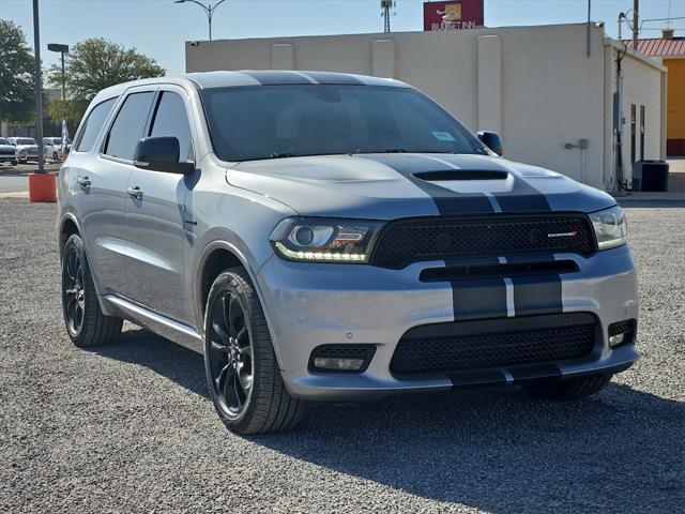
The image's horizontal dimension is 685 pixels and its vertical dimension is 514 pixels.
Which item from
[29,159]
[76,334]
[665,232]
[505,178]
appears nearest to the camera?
[505,178]

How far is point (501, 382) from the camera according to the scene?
4.88 metres

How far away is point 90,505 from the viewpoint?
427 centimetres

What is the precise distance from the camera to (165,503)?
4.27 meters

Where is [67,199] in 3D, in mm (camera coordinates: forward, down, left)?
(7906, -408, 1957)

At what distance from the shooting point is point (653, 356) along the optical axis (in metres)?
6.96

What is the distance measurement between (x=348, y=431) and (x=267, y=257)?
987 mm

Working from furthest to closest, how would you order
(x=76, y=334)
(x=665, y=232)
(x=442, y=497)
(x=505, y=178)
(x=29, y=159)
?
(x=29, y=159) → (x=665, y=232) → (x=76, y=334) → (x=505, y=178) → (x=442, y=497)

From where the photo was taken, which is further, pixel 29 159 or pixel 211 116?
pixel 29 159

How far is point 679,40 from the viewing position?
74125 millimetres

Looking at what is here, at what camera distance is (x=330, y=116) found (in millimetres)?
6266

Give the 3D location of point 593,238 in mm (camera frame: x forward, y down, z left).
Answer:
(5141, -87, -1163)

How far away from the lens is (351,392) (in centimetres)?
479

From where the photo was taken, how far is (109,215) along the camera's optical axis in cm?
701

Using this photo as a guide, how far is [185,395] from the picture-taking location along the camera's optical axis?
20.2 ft

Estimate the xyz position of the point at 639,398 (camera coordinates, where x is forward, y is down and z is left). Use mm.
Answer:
(5844, 747, -1565)

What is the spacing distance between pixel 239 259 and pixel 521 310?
52.2 inches

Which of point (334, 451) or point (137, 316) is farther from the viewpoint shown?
point (137, 316)

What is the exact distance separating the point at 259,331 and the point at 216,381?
2.18 feet

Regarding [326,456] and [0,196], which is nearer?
[326,456]

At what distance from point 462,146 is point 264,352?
6.93ft

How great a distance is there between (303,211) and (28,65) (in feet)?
234

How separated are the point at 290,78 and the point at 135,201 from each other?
1174mm
